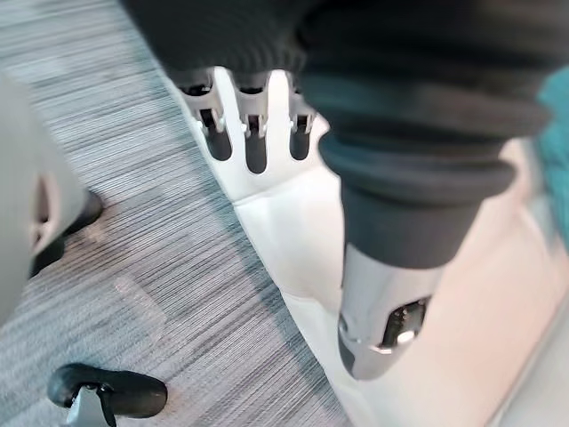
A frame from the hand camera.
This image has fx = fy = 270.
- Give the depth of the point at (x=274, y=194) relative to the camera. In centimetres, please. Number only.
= 35
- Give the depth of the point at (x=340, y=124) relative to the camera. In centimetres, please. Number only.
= 6
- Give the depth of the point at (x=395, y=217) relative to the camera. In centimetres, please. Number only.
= 6
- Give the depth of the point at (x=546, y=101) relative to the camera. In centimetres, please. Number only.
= 42
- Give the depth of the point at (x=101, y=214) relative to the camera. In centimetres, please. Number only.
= 51
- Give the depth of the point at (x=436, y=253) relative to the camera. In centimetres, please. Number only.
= 7
